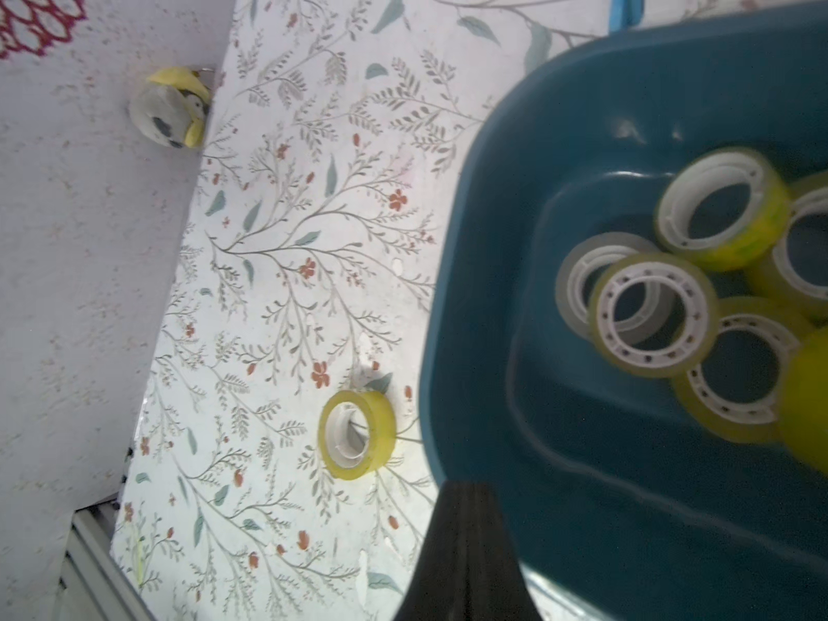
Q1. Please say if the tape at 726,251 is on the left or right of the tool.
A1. Hmm, right.

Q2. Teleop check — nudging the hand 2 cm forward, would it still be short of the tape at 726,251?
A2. Yes

